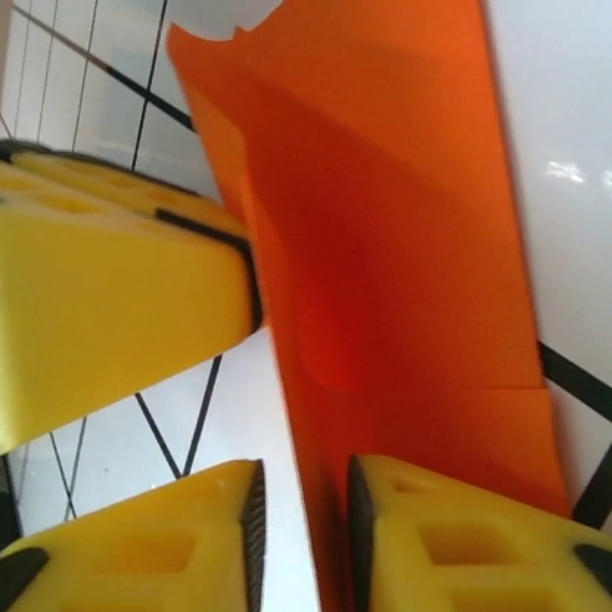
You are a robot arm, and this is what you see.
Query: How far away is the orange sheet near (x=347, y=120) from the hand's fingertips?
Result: about 69 millimeters
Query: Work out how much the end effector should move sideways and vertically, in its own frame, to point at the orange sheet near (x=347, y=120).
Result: right: 8 millimeters / up: 48 millimeters
